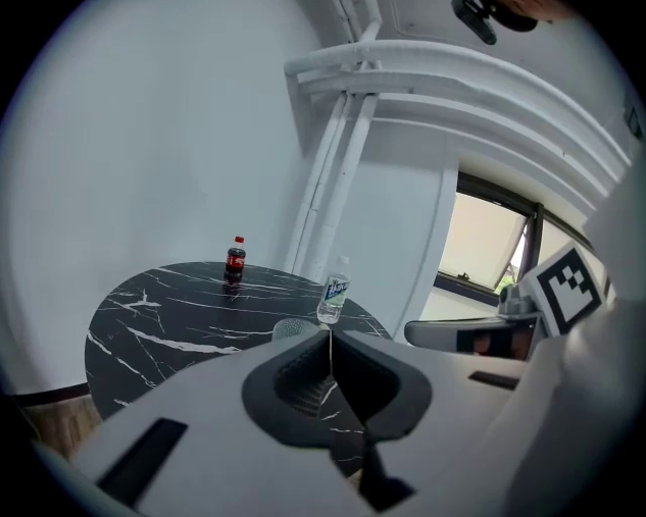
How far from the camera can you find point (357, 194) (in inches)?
37.25

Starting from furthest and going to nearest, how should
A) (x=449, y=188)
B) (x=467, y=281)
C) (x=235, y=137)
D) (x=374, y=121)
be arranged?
(x=467, y=281)
(x=374, y=121)
(x=449, y=188)
(x=235, y=137)

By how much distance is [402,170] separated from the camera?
835mm

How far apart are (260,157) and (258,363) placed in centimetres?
105.0

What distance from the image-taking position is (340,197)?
2.613ft

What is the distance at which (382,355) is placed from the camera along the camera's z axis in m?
0.067

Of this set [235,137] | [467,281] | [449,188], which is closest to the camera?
[235,137]

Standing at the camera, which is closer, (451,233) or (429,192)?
(429,192)

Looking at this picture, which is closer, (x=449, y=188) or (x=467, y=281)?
(x=449, y=188)

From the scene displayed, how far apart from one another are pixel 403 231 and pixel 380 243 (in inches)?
6.19

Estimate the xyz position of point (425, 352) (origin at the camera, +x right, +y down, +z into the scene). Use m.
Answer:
(0.053, 0.050, 0.065)

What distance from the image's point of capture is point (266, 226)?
1.043 m

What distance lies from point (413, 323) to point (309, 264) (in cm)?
73.9

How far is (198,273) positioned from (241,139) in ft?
2.370

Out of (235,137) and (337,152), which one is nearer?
(235,137)

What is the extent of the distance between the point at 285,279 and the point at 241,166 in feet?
2.201

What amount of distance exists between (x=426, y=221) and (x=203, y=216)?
121.4 centimetres

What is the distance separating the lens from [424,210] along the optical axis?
0.797 m

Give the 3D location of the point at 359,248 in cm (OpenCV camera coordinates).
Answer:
(23.1, -6.4, 94.7)

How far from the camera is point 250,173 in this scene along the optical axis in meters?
0.788

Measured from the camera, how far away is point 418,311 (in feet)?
2.664

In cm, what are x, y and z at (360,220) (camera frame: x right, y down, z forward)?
(23.9, -23.9, 94.0)

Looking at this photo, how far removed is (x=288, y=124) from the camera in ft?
2.797
